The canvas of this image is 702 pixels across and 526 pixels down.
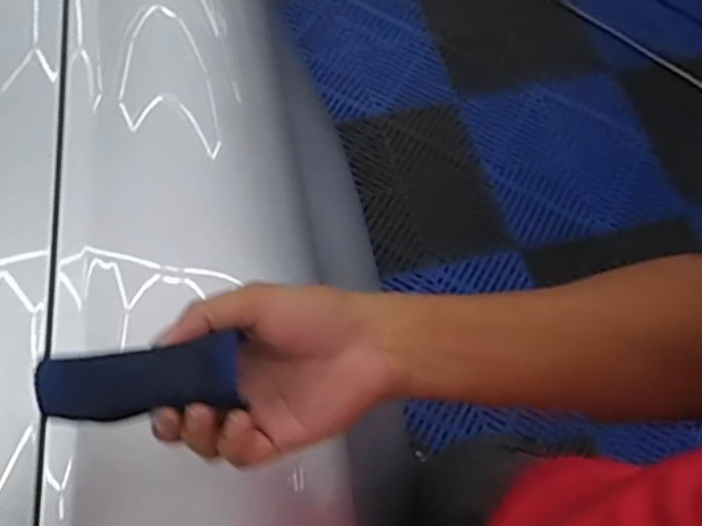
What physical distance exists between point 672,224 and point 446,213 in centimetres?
49.2

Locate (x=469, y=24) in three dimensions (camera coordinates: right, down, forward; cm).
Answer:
(30.0, -60.2, 189.4)

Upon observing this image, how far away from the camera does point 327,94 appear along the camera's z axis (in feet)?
5.78

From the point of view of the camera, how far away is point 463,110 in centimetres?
178.2

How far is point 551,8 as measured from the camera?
193.6 cm

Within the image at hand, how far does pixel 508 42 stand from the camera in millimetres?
1876

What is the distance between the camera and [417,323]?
385mm

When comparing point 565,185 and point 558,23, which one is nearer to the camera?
point 565,185

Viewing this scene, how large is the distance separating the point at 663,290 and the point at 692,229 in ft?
4.51

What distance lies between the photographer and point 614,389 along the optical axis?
0.42 meters

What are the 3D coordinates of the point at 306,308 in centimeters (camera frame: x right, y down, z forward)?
(-2.3, 2.3, 37.6)

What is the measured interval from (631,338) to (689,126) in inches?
61.08

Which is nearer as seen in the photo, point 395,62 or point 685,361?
point 685,361

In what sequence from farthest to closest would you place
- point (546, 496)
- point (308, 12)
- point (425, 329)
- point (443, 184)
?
point (308, 12)
point (443, 184)
point (546, 496)
point (425, 329)

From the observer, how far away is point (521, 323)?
0.40 m

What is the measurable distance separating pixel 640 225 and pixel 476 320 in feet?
4.54

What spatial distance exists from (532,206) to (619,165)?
23.4cm

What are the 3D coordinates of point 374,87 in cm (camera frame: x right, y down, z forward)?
(5.6, -41.9, 178.1)

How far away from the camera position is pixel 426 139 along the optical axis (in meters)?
1.72

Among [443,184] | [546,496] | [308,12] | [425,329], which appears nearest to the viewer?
[425,329]

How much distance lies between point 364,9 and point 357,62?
16.2 cm

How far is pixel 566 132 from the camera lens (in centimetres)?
177.9

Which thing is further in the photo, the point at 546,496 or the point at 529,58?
the point at 529,58
